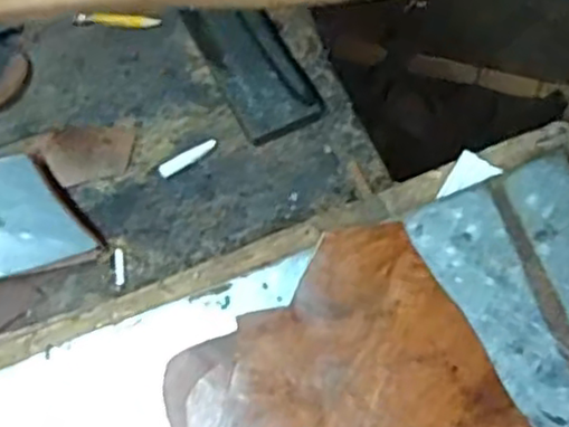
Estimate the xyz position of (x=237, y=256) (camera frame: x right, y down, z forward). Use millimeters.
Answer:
(-29, 27, 482)

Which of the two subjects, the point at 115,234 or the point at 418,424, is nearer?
the point at 418,424

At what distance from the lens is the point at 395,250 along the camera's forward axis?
1.544ft

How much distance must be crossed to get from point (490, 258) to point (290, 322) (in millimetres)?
125

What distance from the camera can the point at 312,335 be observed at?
45.8 centimetres

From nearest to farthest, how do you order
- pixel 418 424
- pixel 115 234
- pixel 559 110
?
pixel 418 424 → pixel 115 234 → pixel 559 110

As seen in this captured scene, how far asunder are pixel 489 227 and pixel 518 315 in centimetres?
5.4

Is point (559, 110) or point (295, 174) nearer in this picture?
point (295, 174)

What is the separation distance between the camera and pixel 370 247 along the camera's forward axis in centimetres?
47.1

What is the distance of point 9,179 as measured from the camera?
0.492m

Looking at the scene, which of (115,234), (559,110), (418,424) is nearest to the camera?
(418,424)

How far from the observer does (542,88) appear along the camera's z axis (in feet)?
4.969

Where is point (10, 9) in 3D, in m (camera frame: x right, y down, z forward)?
(-0.123, -0.092, 0.347)

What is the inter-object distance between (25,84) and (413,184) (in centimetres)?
27.6

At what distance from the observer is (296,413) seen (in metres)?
0.448

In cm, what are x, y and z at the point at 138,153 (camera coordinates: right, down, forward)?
(-9.9, -4.0, 52.6)

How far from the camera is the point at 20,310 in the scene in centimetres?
49.8

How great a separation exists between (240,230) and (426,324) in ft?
0.439

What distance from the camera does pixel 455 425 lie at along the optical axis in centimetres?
44.8

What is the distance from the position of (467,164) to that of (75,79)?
272mm

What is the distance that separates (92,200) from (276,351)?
0.163 meters

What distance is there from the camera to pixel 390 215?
1.580 ft
